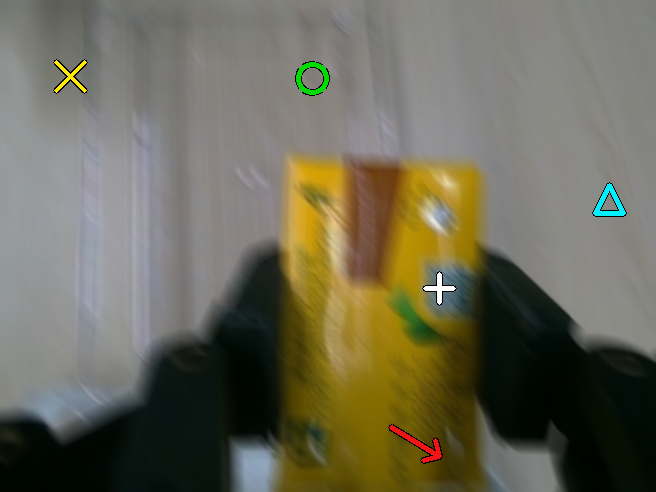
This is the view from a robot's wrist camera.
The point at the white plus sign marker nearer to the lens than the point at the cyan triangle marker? yep
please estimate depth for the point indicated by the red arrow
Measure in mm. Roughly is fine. 69 millimetres
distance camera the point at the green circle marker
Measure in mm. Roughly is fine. 327 millimetres
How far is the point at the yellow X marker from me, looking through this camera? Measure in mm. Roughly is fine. 308 millimetres
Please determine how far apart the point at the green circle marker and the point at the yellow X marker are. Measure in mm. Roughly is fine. 168 millimetres
